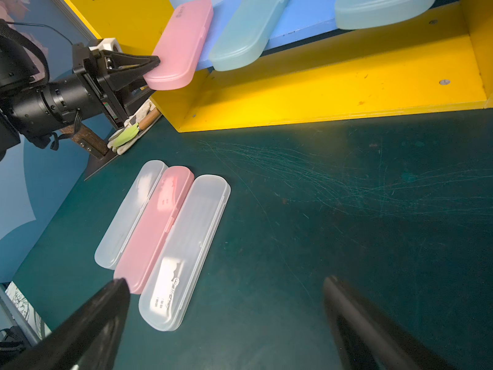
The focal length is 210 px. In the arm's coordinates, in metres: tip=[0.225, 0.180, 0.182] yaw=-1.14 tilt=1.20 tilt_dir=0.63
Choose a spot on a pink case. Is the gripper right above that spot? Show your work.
Pink case: pixel (139, 256)
Spot straight below the gripper: (304, 330)
Offset right in the image ~ -0.248 m
Offset up in the image ~ 0.104 m
Image right, in the arm's axes = (cos(yaw), sin(yaw)) = (cos(-1.14), sin(-1.14)) = (0.418, -0.909)
Image up, in the arm's axes = (-sin(yaw), cos(yaw)) = (0.909, 0.418)
Move = offset right * image right + offset up * image up = -0.248 * (0.418, -0.909) + 0.104 * (0.909, 0.418) = (-0.009, 0.269) m
Target = tip + move = (0.225, 0.180) + (-0.009, 0.269) = (0.216, 0.449) m
Distance to move = sqrt((-0.009)**2 + 0.269**2) = 0.269 m
Lined up (within 0.02 m)? 0.269 >= 0.02, so no
